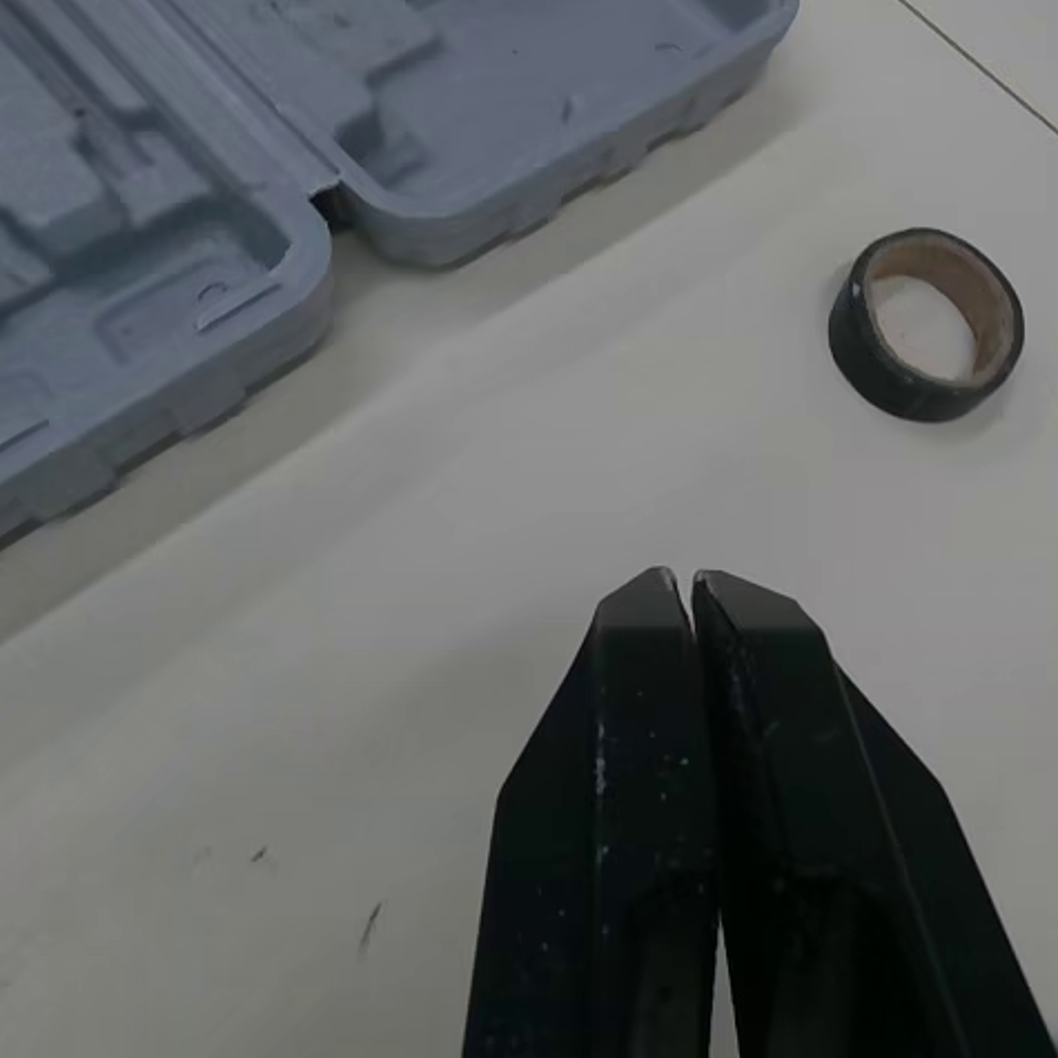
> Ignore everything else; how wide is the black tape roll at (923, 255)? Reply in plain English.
The width across the black tape roll at (923, 255) works out to 0.039 metres.
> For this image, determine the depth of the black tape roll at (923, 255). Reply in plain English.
The distance from the camera to the black tape roll at (923, 255) is 0.193 metres.
